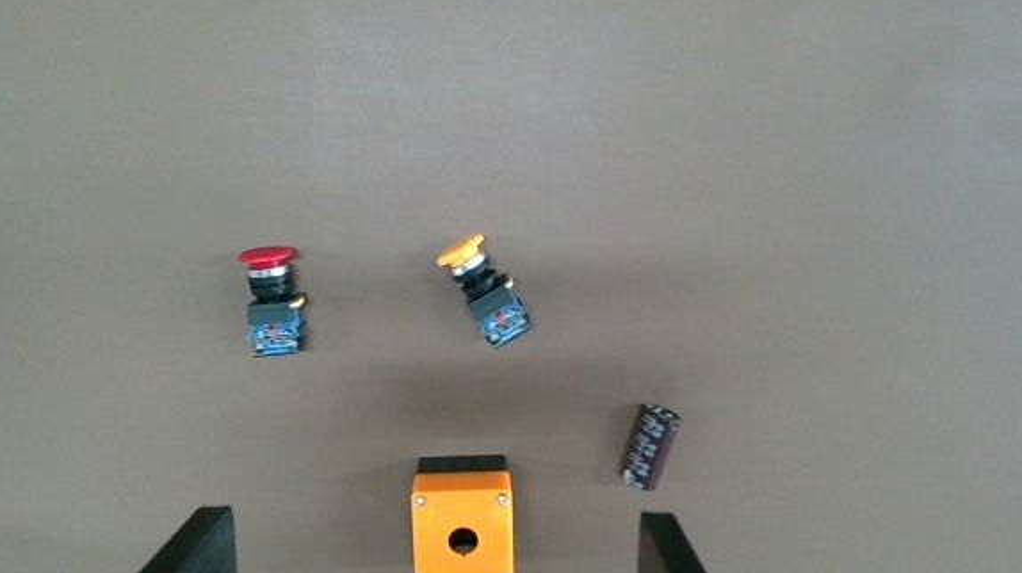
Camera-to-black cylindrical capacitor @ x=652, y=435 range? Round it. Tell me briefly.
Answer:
Approximately 53 centimetres.
